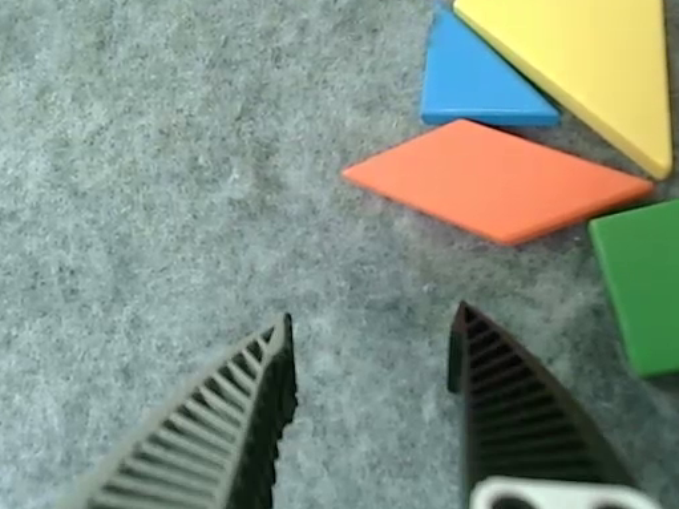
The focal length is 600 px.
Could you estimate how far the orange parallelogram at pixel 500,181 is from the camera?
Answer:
134 mm
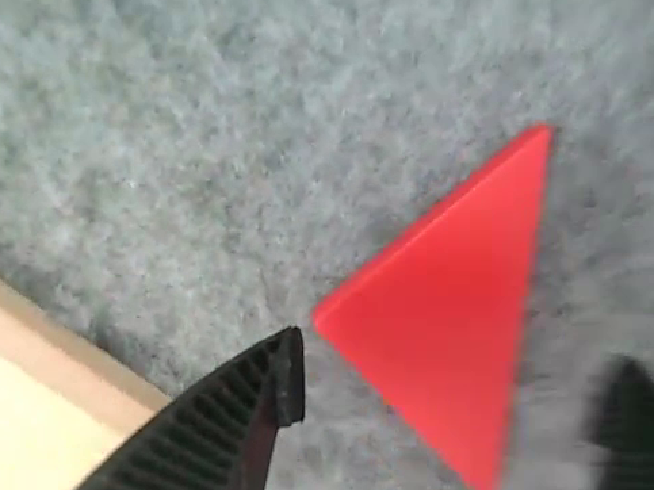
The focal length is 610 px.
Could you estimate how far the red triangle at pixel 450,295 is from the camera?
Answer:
153 mm
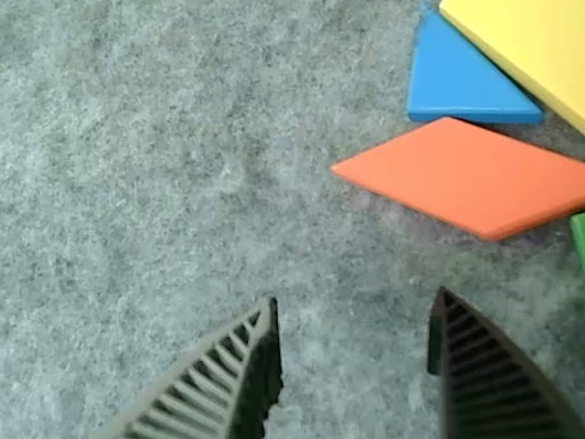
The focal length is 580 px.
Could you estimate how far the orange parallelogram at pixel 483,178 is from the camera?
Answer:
132 mm
